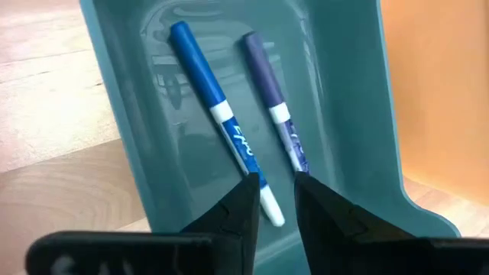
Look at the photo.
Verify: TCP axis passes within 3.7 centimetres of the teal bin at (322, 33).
no

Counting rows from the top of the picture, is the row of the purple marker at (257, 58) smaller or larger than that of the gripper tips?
smaller

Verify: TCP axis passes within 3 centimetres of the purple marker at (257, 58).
no

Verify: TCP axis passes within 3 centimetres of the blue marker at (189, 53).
no

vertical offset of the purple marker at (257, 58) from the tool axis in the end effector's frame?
up: 5.1 centimetres

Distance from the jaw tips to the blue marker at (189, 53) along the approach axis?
3.9 centimetres

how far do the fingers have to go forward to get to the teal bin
7.9 centimetres

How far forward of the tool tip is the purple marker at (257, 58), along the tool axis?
5.9 centimetres

